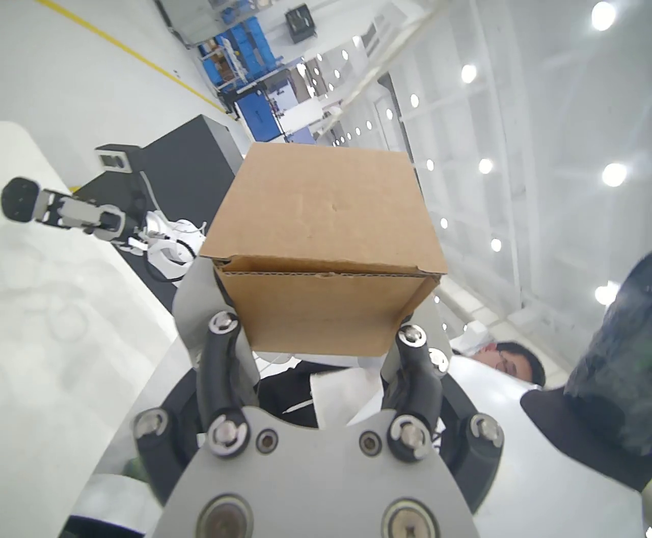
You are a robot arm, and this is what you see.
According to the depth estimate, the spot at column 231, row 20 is 461.0 cm from the camera.
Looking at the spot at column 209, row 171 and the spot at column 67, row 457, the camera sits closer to the spot at column 67, row 457.
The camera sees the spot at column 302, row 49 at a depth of 564.2 cm.
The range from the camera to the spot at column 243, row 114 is 628.3 cm.
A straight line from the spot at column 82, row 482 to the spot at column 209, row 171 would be 103.2 cm long.
